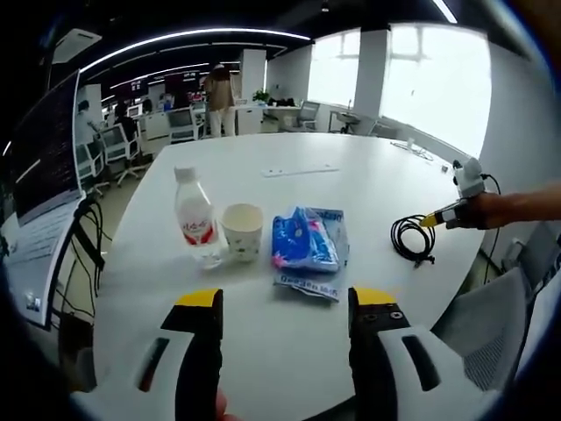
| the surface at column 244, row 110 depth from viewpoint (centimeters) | 276.5 |
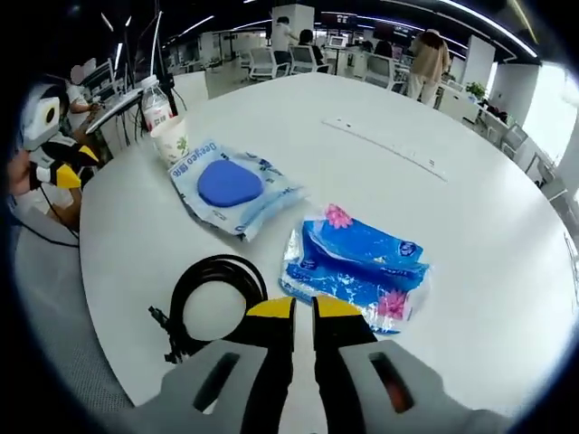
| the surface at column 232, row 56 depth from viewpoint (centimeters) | 372.2 |
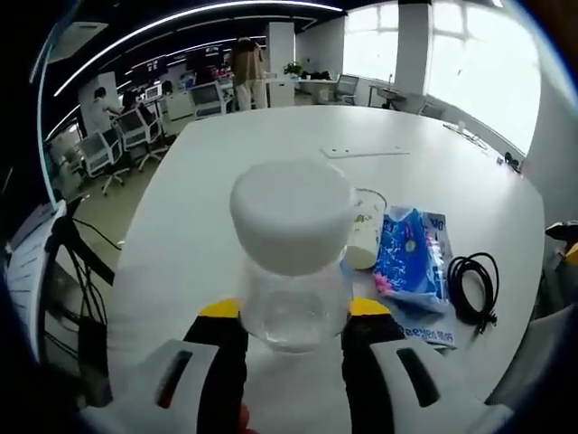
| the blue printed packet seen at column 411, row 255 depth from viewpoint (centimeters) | 19.4 |
